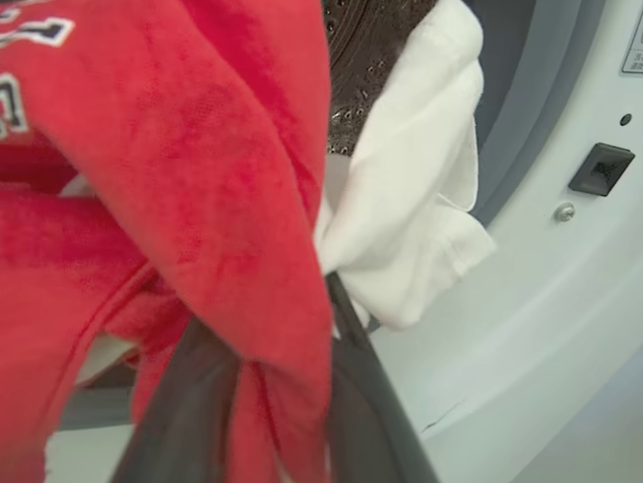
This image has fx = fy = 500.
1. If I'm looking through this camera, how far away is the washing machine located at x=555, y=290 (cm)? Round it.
23 cm
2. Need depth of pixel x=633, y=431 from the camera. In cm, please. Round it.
81 cm
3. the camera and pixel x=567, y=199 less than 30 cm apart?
Yep
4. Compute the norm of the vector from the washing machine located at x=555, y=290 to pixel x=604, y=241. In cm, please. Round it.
3 cm
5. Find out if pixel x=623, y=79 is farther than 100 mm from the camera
Yep
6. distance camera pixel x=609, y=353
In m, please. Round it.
0.26 m
